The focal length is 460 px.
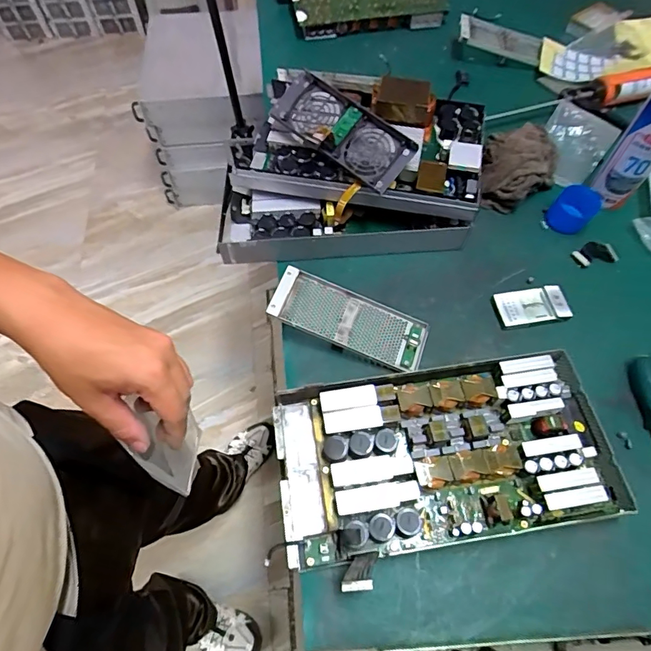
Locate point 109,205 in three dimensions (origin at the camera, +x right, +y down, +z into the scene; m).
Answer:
(-0.854, -0.475, 1.799)

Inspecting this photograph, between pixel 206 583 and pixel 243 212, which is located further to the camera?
pixel 206 583

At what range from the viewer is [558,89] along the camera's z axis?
2.933 feet

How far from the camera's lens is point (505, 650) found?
46.8 cm

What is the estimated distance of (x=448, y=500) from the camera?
0.547m

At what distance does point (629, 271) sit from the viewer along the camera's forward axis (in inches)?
28.07

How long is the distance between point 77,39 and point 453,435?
2.736 metres

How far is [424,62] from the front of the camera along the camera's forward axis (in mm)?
1023

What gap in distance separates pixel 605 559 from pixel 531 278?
0.385m

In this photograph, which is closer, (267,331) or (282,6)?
(282,6)

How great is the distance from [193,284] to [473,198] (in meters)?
1.150

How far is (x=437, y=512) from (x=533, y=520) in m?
0.106

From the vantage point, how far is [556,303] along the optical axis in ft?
2.209

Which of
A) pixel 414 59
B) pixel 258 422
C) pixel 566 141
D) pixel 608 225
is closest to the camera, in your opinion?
pixel 608 225

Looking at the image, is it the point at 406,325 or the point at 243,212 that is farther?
the point at 243,212

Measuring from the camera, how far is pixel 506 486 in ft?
1.826

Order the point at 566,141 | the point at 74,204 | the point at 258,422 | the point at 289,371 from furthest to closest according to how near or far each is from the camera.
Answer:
1. the point at 74,204
2. the point at 258,422
3. the point at 566,141
4. the point at 289,371

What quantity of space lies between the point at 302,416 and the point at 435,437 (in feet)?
0.575

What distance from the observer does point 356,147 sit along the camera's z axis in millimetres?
696

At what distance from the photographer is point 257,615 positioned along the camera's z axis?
111.9 centimetres

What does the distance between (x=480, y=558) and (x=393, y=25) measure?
3.611 ft

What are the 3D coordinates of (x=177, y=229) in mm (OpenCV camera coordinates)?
(-558, -362, 1720)

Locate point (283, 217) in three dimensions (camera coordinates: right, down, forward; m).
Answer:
(-0.066, -0.173, 0.728)
